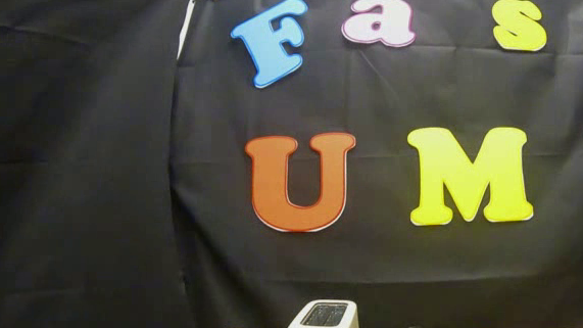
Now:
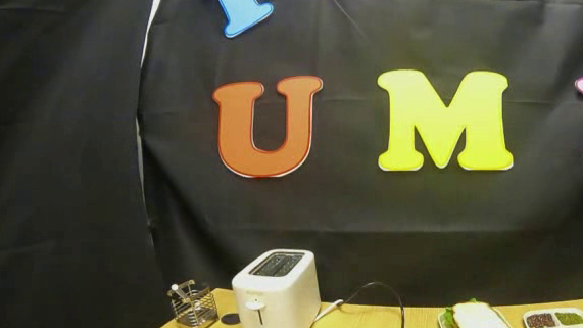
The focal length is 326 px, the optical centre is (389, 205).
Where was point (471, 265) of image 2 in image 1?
[497, 306]
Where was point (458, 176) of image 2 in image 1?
[484, 227]
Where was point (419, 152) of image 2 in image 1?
[448, 207]
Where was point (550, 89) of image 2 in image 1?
[564, 140]
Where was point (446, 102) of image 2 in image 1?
[471, 159]
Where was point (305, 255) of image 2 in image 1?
[349, 306]
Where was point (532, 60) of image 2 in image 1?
[547, 113]
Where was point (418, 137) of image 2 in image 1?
[446, 193]
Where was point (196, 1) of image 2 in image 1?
[222, 46]
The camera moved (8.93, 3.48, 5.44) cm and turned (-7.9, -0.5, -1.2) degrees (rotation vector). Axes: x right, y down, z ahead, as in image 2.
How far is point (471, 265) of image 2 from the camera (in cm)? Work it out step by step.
Match in image 1: (497, 306)
Lens distortion: too large to triangulate
Estimated depth: about 80.5 cm
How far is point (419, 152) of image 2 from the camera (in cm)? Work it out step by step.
Match in image 1: (448, 207)
Lens distortion: too large to triangulate
Estimated depth: about 77.3 cm
